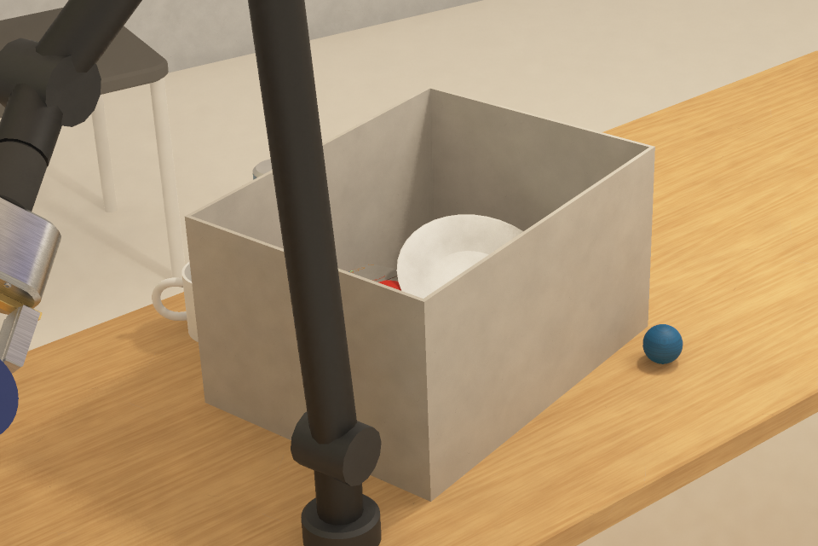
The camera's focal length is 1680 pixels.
spatial distance the ball located at x=662, y=344 to the surface at x=389, y=275: 1.0 feet
spatial distance the surface at x=2, y=266 to the surface at x=544, y=397: 2.4 feet
spatial distance the surface at x=789, y=400 to the surface at x=185, y=310: 2.3 feet
the surface at x=2, y=266 vs the surface at x=267, y=261 nearer: the surface at x=2, y=266
the ball located at x=662, y=344 camera distance: 5.8 feet
